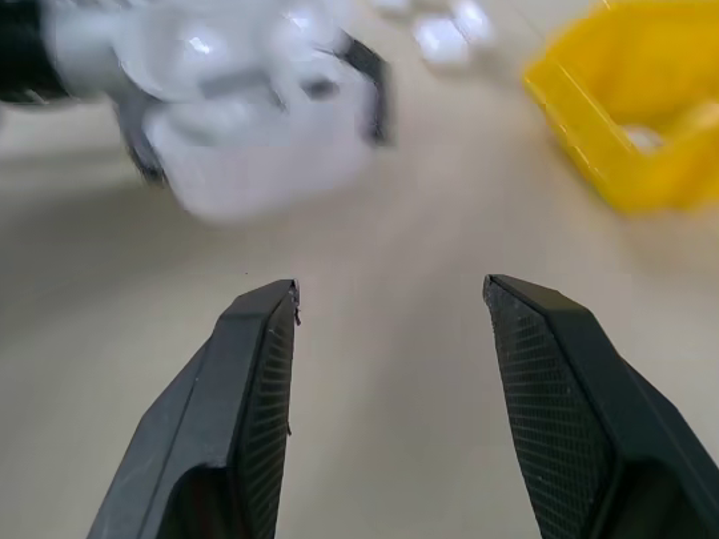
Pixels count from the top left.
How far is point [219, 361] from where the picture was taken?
70 millimetres or so.
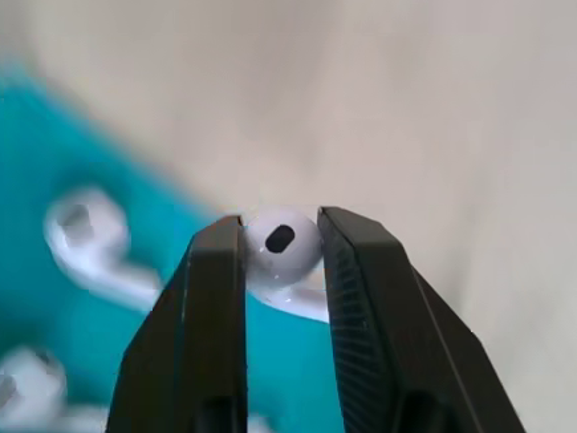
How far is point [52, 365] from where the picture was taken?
129 millimetres or so.
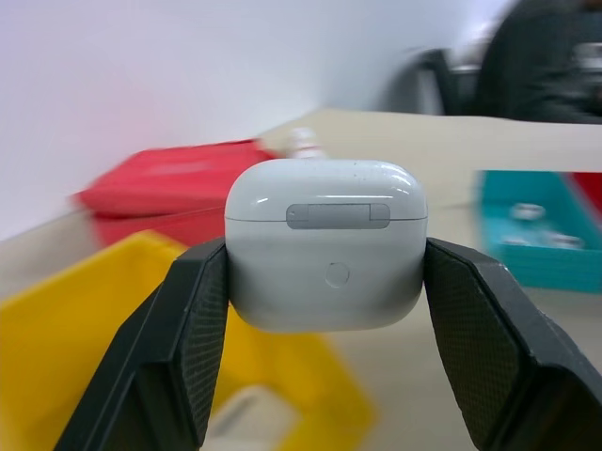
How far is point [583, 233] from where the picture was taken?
311 millimetres or so.
